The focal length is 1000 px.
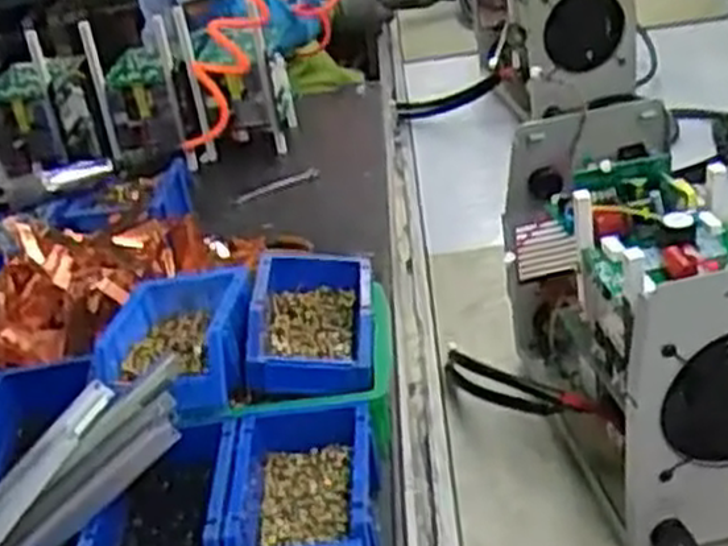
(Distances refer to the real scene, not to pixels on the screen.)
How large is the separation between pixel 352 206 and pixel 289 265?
0.41m

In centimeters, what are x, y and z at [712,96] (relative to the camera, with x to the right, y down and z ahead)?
(55.6, -28.0, 157.3)

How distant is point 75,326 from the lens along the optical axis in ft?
3.29

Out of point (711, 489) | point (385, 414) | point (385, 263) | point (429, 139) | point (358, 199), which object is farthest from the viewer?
point (429, 139)

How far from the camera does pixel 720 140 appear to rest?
129.4 centimetres

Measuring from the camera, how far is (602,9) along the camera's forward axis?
1302 mm

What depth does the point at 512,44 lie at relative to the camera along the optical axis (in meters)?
1.47

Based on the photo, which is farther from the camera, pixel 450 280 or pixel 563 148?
pixel 450 280

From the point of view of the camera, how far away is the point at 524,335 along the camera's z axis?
0.94 m

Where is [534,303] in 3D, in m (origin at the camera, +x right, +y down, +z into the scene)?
(0.161, 0.029, 0.932)

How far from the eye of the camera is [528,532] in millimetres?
772

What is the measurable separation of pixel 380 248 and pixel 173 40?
462 mm

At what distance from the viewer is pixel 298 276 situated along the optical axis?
3.042ft

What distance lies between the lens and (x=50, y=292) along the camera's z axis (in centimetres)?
102.9

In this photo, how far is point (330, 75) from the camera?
6.657ft

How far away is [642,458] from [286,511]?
26.6 centimetres

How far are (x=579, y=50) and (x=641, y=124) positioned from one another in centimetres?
57.0

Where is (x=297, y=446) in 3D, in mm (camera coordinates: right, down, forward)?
(-52, 137, 784)

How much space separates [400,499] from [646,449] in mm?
225

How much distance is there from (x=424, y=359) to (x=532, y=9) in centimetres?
59.6

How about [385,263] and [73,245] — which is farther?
[385,263]

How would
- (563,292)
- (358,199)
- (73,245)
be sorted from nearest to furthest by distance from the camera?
1. (563,292)
2. (73,245)
3. (358,199)

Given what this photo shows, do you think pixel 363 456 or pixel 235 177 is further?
pixel 235 177
